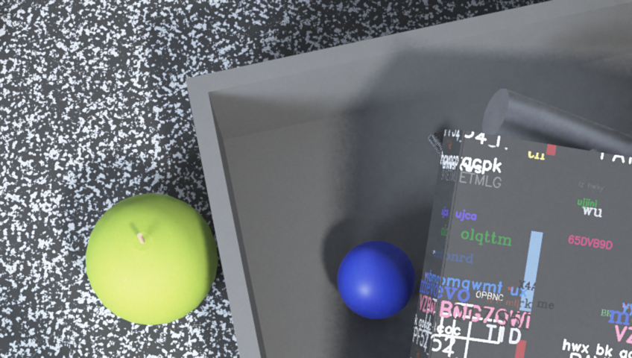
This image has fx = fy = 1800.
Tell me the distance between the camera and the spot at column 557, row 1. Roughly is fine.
940 millimetres
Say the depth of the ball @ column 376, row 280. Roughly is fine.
930 millimetres
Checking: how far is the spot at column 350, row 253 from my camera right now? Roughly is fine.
944 millimetres
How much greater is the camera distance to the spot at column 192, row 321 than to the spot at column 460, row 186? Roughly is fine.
145 millimetres
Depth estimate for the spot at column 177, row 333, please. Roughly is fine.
972 millimetres
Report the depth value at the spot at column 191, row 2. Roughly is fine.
1035 millimetres
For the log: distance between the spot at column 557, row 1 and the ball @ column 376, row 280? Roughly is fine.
173 millimetres
